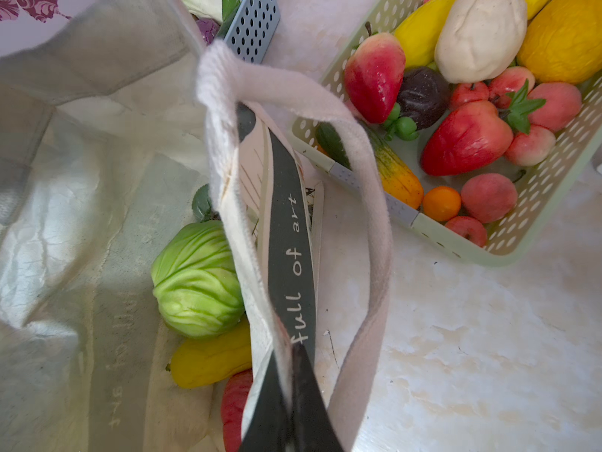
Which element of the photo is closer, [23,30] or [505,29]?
[505,29]

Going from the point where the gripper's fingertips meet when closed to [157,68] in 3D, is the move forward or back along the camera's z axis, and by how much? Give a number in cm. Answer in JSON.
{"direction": "forward", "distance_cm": 1.8}

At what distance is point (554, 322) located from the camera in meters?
0.23

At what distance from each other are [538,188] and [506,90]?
0.10m

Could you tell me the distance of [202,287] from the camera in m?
0.20

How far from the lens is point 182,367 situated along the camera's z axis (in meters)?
0.24

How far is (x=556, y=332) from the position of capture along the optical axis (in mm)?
227

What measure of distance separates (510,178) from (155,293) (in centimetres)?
34.6

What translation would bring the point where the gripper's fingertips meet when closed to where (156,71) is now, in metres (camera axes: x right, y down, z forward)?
(-0.064, -0.116, 0.019)

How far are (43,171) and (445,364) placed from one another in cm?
34.3

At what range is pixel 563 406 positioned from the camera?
21.7cm

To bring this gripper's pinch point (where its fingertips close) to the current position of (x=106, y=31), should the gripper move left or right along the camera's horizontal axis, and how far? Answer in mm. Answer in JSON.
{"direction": "left", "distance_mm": 73}

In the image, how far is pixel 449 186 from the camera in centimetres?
26.6

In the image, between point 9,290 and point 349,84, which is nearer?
point 9,290

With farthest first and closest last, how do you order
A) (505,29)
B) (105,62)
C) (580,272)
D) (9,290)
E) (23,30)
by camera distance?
(23,30) → (580,272) → (505,29) → (9,290) → (105,62)

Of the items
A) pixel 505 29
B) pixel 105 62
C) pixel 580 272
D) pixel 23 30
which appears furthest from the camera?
pixel 23 30

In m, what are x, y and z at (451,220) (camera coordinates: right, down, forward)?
(0.139, -0.005, 0.242)

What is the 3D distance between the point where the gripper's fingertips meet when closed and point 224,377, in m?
0.19

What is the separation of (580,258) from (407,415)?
0.20 meters

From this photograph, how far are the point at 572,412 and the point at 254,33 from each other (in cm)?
50.6

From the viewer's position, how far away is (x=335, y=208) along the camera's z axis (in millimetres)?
304

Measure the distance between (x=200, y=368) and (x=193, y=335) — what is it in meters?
0.05

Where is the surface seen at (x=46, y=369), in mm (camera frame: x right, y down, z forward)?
(-174, 92, 168)

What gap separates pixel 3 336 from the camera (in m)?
0.16

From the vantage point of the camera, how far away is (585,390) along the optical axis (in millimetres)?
215

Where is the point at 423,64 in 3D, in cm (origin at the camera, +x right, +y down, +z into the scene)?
(13.4, -16.6, 27.8)

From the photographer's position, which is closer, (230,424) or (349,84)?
(230,424)
